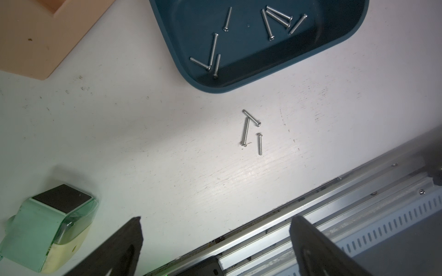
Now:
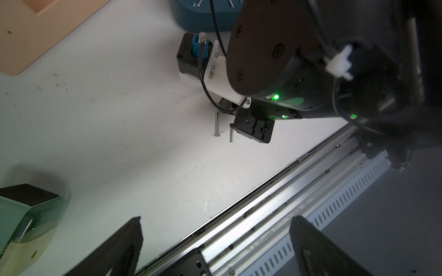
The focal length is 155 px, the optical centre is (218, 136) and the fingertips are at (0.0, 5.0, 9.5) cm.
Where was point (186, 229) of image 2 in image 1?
[205, 238]
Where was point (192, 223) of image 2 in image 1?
[211, 233]
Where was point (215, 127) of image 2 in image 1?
[243, 135]
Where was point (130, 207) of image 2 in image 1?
[153, 212]
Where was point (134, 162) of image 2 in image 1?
[157, 170]
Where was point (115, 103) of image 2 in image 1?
[137, 108]
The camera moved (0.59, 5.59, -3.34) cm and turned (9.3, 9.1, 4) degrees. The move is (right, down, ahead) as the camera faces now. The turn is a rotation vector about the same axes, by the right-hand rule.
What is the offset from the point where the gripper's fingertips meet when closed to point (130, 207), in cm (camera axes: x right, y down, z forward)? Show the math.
Match in image 1: (153, 212)
Lens distortion: small
Corrected for the turn = (153, 212) rotated by (-9.3, -9.1, -4) degrees = (120, 262)
Disparity in y = 262 - 207 = 55 px
Pixels from centre = 262 - 136 = 126 px
Depth = (focal length * move down - pixels from centre * move ahead) / disparity = (155 * 5.59 - 126 * (-3.34)) / 55 = (866.45 - (-420.84)) / 55 = 1287.29 / 55 = 23.4 cm
Right of the camera ≈ -13.3 cm
Down from the camera ≈ 10.1 cm
From the fingertips = (right, down, depth) - fingertips = (-13.3, 10.1, 23.4) - (0.0, 5.0, 9.5) = (-13.3, 5.1, 13.9) cm
Is that point where the fingertips would close? no
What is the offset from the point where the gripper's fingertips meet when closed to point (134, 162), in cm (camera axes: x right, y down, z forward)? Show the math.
Match in image 1: (157, 170)
Lens distortion: small
Corrected for the turn = (157, 170) rotated by (-9.3, -9.1, -4) degrees = (126, 208)
Disparity in y = 208 - 162 = 46 px
Pixels from centre = 208 - 136 = 72 px
Depth = (focal length * move down - pixels from centre * move ahead) / disparity = (155 * 5.59 - 72 * (-3.34)) / 46 = (866.45 - (-240.48)) / 46 = 1106.93 / 46 = 24.1 cm
Right of the camera ≈ -13.1 cm
Down from the camera ≈ 3.8 cm
From the fingertips = (right, down, depth) - fingertips = (-13.1, 3.8, 24.1) - (0.0, 5.0, 9.5) = (-13.1, -1.2, 14.6) cm
Is that point where the fingertips would close? no
